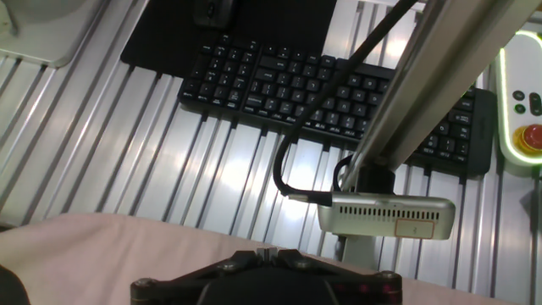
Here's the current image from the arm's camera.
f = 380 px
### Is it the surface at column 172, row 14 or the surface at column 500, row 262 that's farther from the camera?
surface at column 172, row 14

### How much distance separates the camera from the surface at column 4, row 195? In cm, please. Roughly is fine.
46

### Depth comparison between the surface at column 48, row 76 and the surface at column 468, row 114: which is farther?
surface at column 48, row 76

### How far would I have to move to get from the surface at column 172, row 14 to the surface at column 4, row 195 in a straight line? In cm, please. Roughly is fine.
31

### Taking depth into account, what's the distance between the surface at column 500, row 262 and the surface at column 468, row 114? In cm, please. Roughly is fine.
16

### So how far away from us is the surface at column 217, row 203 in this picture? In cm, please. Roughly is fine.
44

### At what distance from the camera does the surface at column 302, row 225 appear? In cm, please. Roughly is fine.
43

